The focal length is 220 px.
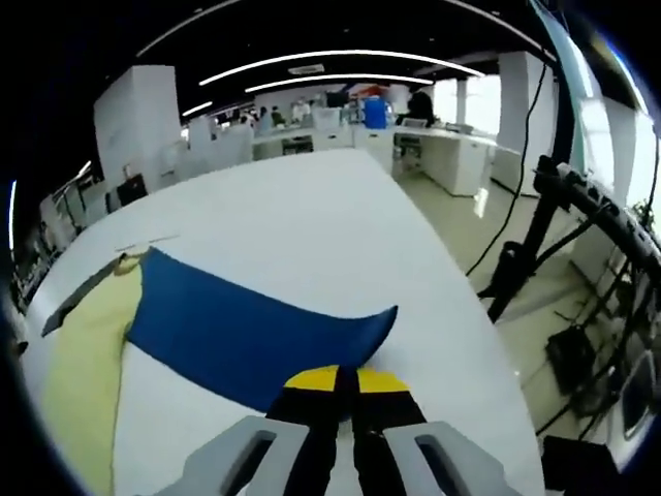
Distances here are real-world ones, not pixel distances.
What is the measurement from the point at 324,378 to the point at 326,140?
7.223ft

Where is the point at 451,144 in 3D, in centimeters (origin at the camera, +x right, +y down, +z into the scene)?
(131.4, -144.0, 209.4)

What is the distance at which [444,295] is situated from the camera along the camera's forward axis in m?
0.210

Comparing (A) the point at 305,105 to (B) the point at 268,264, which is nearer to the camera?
(B) the point at 268,264

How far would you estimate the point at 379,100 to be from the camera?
1.833 meters

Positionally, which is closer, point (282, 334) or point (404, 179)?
point (282, 334)

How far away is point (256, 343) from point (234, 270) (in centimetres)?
12.6

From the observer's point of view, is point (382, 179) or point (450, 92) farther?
point (450, 92)

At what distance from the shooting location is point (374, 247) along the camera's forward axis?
0.281 metres

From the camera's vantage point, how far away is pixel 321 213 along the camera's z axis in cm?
36.7

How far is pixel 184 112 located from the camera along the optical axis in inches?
132.78

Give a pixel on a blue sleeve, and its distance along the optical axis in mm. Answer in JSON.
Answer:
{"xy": [243, 331], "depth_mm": 180}

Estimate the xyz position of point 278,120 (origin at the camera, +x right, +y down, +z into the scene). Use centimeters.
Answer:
(-149.8, -341.7, 422.0)

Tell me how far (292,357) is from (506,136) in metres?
4.132

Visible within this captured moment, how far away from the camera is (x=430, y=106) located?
2.905 metres

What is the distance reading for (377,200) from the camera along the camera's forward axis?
15.58 inches

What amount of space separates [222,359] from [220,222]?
12.00 inches

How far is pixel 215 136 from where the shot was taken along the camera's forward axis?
6.023 ft
